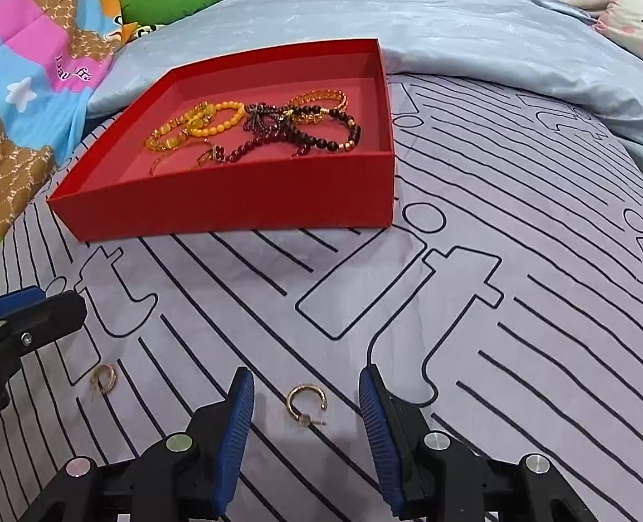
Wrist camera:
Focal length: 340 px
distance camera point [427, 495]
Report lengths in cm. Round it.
about 6 centimetres

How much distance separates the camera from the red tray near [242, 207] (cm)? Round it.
about 19 centimetres

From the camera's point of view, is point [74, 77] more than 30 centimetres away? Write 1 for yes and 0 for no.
1

